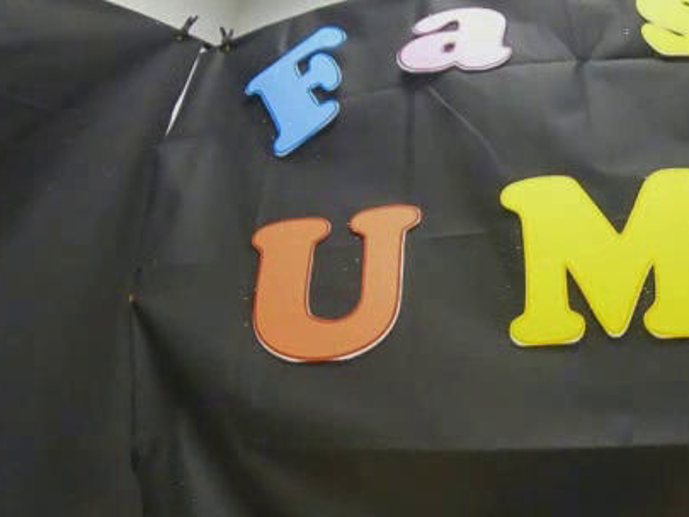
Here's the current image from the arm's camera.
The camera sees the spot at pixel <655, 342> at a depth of 63.4 cm.
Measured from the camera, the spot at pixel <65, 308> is 86.8 cm away.
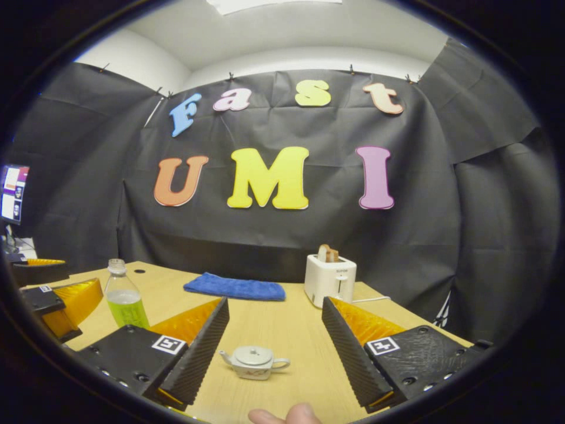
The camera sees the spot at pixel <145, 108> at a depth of 87.1 cm.
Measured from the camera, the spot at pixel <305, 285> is 64.8 cm away.
